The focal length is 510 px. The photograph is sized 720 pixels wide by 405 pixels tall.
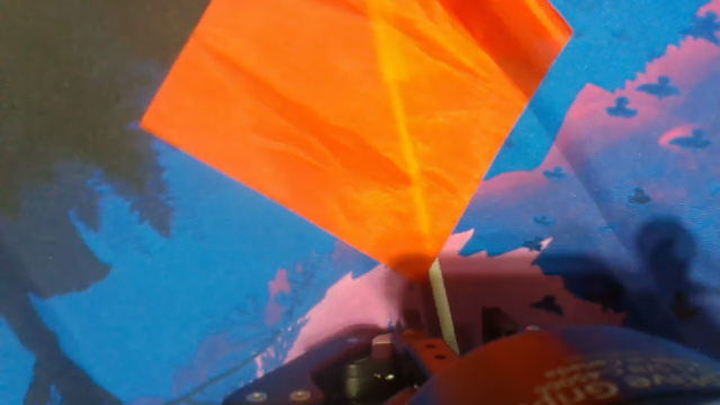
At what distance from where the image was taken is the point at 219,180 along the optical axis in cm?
22.1

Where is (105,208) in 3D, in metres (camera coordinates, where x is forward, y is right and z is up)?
(0.220, -0.113, -0.002)

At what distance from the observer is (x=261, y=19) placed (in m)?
0.221

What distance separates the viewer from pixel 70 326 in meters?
0.220

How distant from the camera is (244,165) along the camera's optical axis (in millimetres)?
221

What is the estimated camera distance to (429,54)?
222 mm

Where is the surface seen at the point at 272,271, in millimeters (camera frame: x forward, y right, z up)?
(222, -41, -29)

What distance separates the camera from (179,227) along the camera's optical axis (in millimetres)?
221

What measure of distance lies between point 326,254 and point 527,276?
0.292 feet

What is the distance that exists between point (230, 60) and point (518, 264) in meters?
0.154

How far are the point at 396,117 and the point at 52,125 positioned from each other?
0.486 feet

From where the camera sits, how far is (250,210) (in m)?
0.222

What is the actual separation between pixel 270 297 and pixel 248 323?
0.015m

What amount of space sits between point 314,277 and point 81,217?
10.3 centimetres

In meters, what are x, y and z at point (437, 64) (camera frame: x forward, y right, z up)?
(0.222, 0.030, 0.061)

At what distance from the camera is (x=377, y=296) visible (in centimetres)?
22.3

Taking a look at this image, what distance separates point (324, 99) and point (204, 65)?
0.054 metres

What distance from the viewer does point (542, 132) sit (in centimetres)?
22.5
